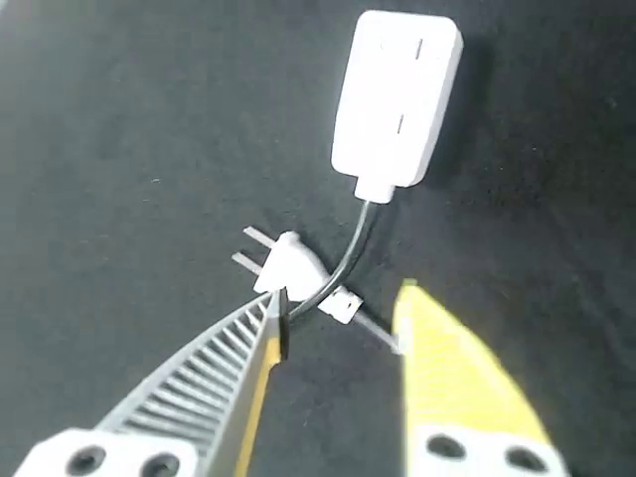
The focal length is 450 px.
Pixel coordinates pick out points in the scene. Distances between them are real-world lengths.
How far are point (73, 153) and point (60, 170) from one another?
1.3 cm

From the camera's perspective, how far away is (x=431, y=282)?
152 millimetres

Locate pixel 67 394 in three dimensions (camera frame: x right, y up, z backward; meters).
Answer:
(-0.130, -0.087, -0.245)

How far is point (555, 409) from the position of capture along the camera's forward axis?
0.467 feet

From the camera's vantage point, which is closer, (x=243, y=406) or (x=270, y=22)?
(x=243, y=406)

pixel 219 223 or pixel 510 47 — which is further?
pixel 219 223

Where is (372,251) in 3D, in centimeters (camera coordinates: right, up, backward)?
(2.3, -0.7, -15.9)

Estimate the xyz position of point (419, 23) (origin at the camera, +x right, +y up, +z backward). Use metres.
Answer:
(0.032, 0.059, -0.128)

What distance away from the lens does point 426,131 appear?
131 millimetres

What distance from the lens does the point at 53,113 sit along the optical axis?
216 millimetres

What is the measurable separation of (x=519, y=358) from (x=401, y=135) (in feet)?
0.26

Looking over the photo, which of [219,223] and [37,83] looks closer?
[219,223]

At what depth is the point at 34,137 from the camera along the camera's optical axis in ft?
0.73

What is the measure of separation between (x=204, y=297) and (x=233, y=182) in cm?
5.2

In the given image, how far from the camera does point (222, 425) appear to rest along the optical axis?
8.2cm

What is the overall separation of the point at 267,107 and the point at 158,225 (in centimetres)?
7.3

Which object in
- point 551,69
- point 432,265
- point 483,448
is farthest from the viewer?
point 432,265

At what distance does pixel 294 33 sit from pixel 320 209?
0.06 meters

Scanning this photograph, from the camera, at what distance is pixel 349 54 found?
0.498 feet

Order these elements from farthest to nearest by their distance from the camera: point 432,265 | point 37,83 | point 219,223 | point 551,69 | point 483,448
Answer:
point 37,83, point 219,223, point 432,265, point 551,69, point 483,448

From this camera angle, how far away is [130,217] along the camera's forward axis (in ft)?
0.67

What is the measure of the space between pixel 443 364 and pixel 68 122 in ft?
0.65

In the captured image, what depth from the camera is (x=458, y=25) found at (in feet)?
0.45
